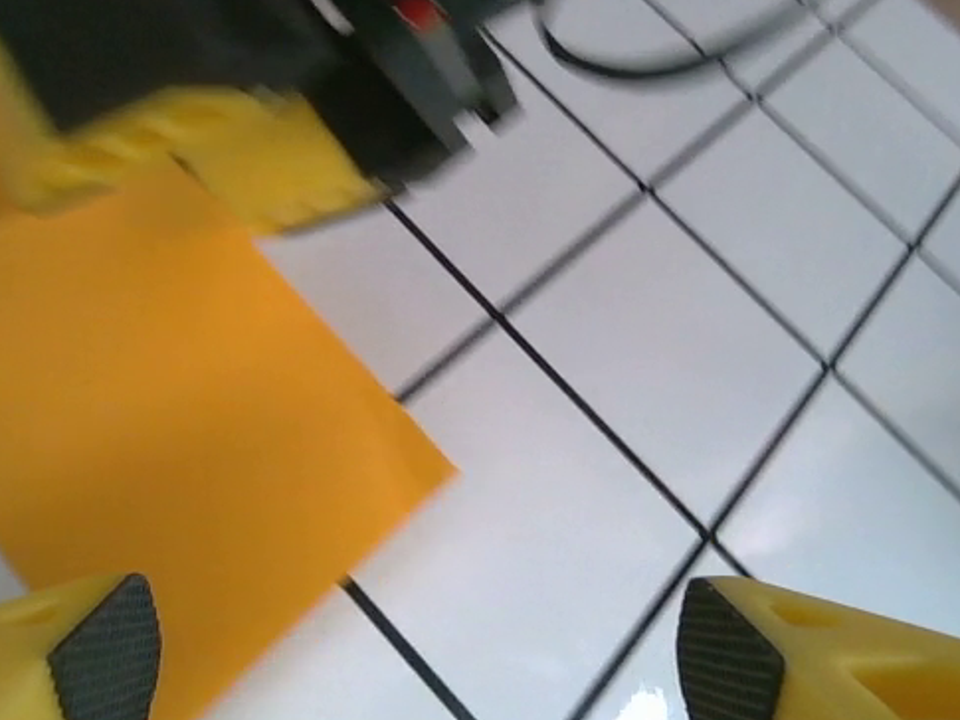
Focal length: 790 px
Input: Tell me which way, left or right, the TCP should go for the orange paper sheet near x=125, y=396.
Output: My answer: left.
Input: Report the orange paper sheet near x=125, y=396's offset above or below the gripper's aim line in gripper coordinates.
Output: It's 4.3 cm down in the gripper's frame.
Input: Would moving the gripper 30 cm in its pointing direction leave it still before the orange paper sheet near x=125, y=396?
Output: no
